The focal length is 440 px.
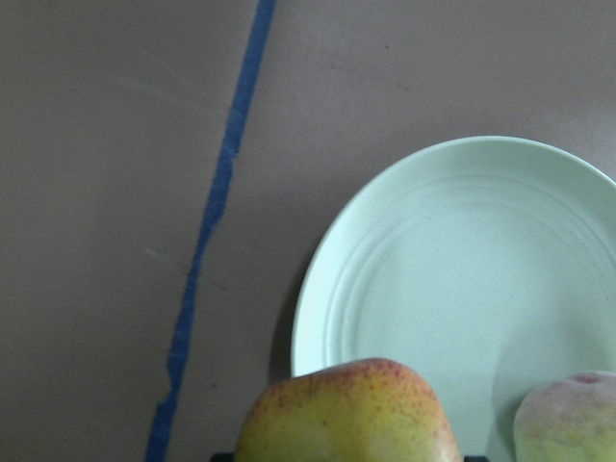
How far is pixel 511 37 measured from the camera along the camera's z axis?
266 mm

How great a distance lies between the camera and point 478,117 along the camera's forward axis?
255mm

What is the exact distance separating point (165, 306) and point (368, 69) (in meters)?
0.165

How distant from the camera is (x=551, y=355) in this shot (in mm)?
240

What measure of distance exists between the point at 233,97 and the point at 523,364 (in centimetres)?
20.8

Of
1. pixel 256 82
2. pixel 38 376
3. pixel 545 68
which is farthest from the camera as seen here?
pixel 545 68

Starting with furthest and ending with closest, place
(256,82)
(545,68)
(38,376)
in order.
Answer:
(545,68) > (256,82) > (38,376)

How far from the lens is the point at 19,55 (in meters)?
0.214

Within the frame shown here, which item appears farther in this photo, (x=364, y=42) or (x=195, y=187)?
(x=364, y=42)

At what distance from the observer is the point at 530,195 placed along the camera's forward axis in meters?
0.243

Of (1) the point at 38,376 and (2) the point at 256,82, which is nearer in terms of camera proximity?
(1) the point at 38,376

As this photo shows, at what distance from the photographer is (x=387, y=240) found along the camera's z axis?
22.9cm

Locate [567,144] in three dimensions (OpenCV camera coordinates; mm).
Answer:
(154, -51, 265)

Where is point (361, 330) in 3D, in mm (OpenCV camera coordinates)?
(26, 51, 224)

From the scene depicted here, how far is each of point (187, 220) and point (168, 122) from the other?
0.051m

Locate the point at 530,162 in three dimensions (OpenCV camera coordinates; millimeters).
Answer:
(118, -36, 237)

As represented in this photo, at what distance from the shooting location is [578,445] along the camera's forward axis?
18.3cm

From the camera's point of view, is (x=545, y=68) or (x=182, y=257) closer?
(x=182, y=257)

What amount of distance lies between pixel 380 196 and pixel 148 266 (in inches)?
4.66

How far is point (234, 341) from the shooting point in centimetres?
21.9

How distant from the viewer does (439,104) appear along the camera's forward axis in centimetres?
25.2

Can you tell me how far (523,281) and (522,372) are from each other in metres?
0.048

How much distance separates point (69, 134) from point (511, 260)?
23.6 centimetres
